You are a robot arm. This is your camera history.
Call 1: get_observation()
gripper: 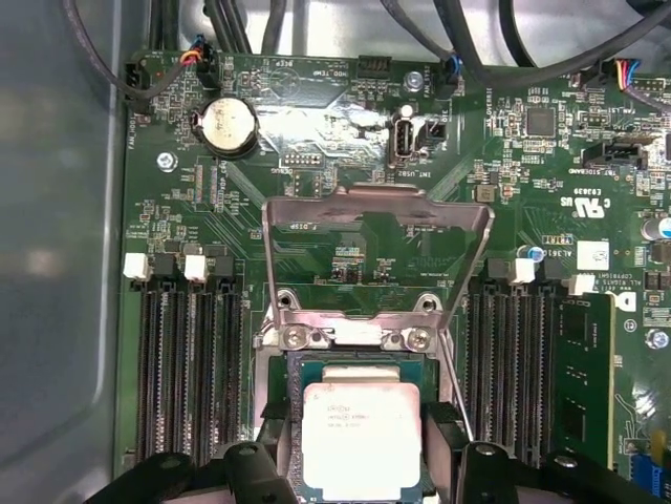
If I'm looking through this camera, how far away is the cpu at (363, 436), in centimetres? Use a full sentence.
The cpu at (363, 436) appears at a camera distance of 14.8 cm.
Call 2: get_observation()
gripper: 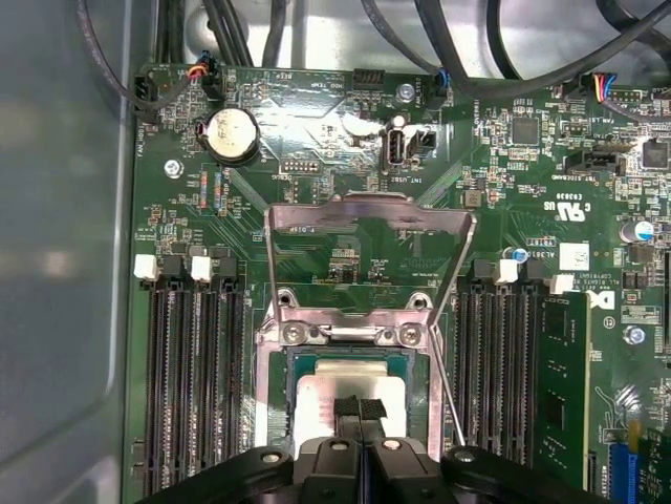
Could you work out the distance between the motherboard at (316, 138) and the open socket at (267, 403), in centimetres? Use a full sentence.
A string stretched from the motherboard at (316, 138) to the open socket at (267, 403) would measure 11.1 cm.
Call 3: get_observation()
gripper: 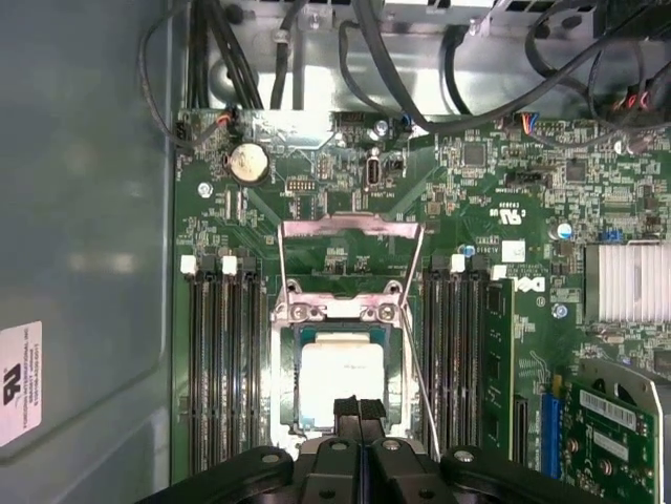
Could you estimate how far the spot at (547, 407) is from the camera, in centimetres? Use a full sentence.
Looking through the camera, the spot at (547, 407) is about 22.6 cm away.
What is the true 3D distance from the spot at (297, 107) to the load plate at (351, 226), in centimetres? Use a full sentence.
distance from the spot at (297, 107) to the load plate at (351, 226) is roughly 8.0 cm
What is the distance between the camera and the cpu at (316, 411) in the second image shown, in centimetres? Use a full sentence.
Along the camera's viewing axis, the cpu at (316, 411) in the second image shown is 16.2 cm out.
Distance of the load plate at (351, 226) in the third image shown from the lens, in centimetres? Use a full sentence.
From where the picture was taken, the load plate at (351, 226) in the third image shown is about 21.9 cm away.
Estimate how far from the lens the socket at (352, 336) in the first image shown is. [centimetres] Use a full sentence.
The camera is separated from the socket at (352, 336) in the first image shown by 15.7 cm.
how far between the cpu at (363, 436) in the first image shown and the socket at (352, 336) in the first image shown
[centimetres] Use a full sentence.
Going straight from the cpu at (363, 436) in the first image shown to the socket at (352, 336) in the first image shown covers 3.5 cm.
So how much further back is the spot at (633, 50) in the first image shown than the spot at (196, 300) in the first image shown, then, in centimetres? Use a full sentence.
The offset in depth of the spot at (633, 50) in the first image shown relative to the spot at (196, 300) in the first image shown is 2.6 cm.
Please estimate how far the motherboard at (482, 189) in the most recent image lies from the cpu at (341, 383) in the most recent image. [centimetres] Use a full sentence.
The segment joining the motherboard at (482, 189) in the most recent image and the cpu at (341, 383) in the most recent image has a length of 13.1 cm.
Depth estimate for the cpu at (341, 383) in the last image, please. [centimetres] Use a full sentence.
Along the camera's viewing axis, the cpu at (341, 383) in the last image is 21.8 cm out.
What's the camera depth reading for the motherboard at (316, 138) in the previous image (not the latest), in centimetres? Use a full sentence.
Measured from the camera, the motherboard at (316, 138) in the previous image (not the latest) is 17.4 cm away.
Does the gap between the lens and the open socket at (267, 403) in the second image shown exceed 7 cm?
Yes
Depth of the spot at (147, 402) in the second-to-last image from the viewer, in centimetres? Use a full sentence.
The z-distance from the camera to the spot at (147, 402) in the second-to-last image is 16.6 cm.
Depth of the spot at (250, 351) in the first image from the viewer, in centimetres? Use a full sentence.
The spot at (250, 351) in the first image sits 15.9 cm from the camera.
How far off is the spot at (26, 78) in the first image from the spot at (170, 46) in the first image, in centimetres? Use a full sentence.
The distance separating the spot at (170, 46) in the first image and the spot at (26, 78) in the first image is roughly 7.9 cm.
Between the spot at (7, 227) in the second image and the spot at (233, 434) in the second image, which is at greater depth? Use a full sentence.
Seen from the camera, of the spot at (7, 227) in the second image and the spot at (233, 434) in the second image the further one is the spot at (233, 434) in the second image.
